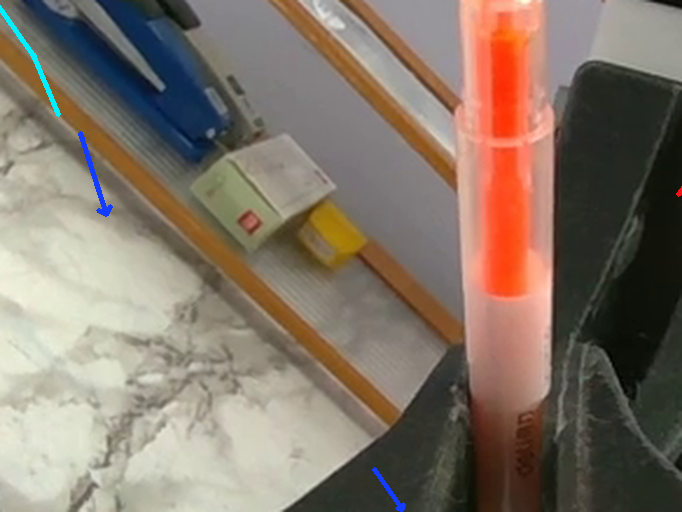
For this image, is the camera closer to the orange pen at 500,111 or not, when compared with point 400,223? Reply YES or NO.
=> YES
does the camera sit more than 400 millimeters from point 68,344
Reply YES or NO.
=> YES
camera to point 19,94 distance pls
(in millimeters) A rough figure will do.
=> 639 millimeters
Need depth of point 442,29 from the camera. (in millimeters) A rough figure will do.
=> 798 millimeters
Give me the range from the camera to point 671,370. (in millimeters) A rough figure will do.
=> 169 millimeters
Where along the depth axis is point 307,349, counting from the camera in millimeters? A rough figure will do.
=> 630 millimeters
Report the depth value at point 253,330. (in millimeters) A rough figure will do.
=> 634 millimeters
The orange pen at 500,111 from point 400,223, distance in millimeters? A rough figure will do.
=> 709 millimeters
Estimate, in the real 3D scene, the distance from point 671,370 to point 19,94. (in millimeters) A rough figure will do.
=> 539 millimeters
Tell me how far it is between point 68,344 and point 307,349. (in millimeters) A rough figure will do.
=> 159 millimeters
